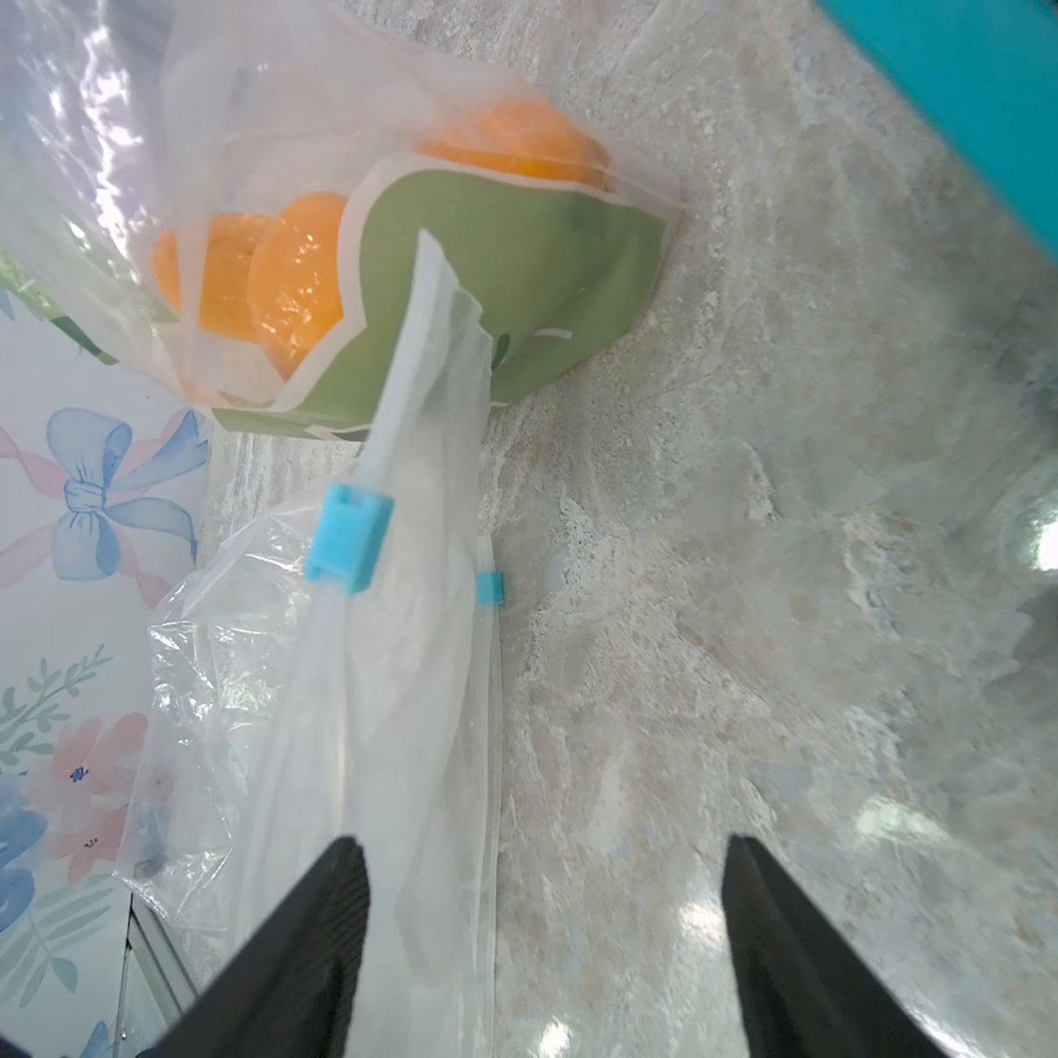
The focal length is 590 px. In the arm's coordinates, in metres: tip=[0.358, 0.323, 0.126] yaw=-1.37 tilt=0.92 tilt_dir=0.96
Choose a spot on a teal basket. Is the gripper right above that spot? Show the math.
Teal basket: pixel (1028, 78)
Spot straight below the gripper: (557, 867)
Gap right in the picture ≈ 0.067 m
Gap up in the picture ≈ 0.095 m
Picture right, in the arm's axes = (cos(yaw), sin(yaw)) = (cos(-1.37), sin(-1.37)) = (0.199, -0.980)
Picture up, in the arm's axes = (-sin(yaw), cos(yaw)) = (0.980, 0.199)
Move = gap right · picture right + gap up · picture up = 0.067 · (0.199, -0.980) + 0.095 · (0.980, 0.199) = (0.106, -0.047) m
New position = tip + move = (0.358, 0.323) + (0.106, -0.047) = (0.464, 0.276) m
Length of the move = √(0.106² + (-0.047)²) = 0.116 m
Lined up (within 0.02 m)? 0.116 ≥ 0.02, so no
